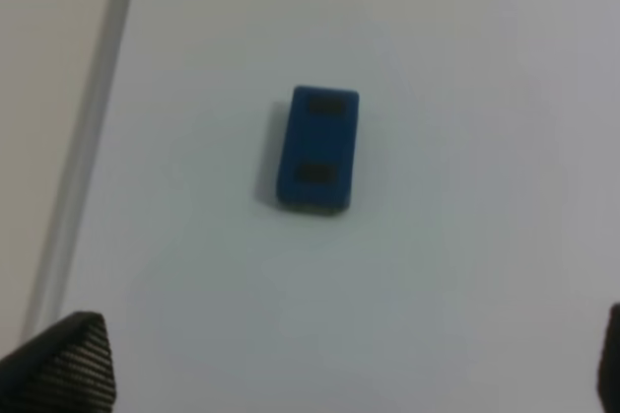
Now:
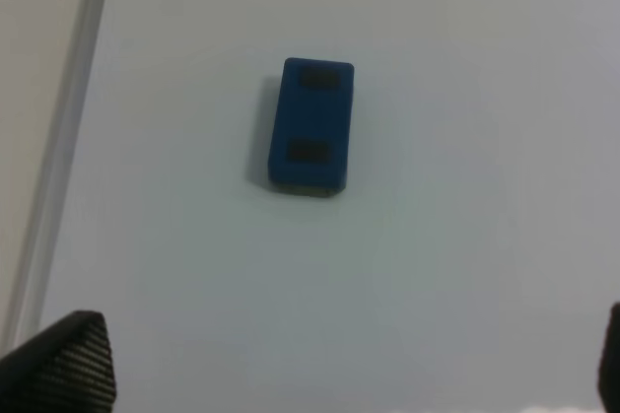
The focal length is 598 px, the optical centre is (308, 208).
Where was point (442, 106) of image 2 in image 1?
[443, 131]
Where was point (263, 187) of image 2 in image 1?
[271, 206]
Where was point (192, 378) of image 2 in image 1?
[201, 388]
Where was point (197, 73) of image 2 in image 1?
[210, 96]
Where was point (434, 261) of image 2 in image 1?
[434, 279]
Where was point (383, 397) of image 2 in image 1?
[384, 410]
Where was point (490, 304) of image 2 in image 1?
[487, 321]
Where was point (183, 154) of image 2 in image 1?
[195, 173]
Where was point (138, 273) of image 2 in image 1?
[150, 286]
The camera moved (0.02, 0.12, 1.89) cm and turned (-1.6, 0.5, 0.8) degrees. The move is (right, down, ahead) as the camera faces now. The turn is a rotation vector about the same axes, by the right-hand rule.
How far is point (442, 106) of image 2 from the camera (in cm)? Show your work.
In image 1: (443, 131)
Lens distortion: small
Corrected for the turn = (443, 131) rotated by (1.6, -0.5, -0.8) degrees = (437, 112)
Parallax in y = 112 − 106 = 6 px, too small to triangulate
Depth ≈ 46.5 cm
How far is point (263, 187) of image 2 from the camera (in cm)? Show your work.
In image 1: (271, 206)
Lens distortion: small
Corrected for the turn = (271, 206) rotated by (1.6, -0.5, -0.8) degrees = (266, 190)
Parallax in x = 266 − 263 = 3 px, too small to triangulate
Depth ≈ 42.9 cm
